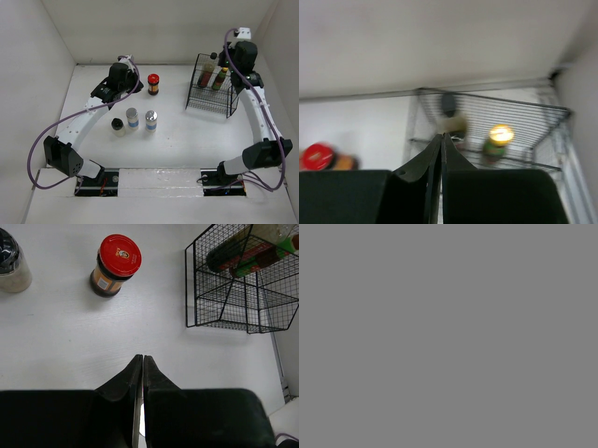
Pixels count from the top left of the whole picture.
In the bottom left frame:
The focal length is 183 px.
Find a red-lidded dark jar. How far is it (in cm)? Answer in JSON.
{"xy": [116, 266], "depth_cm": 27.3}
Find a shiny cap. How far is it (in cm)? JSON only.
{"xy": [11, 266], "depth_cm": 24.7}
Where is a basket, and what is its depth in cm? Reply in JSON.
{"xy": [234, 312], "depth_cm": 56.8}
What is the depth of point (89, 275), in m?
0.386
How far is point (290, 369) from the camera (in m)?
0.660
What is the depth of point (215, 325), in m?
0.509
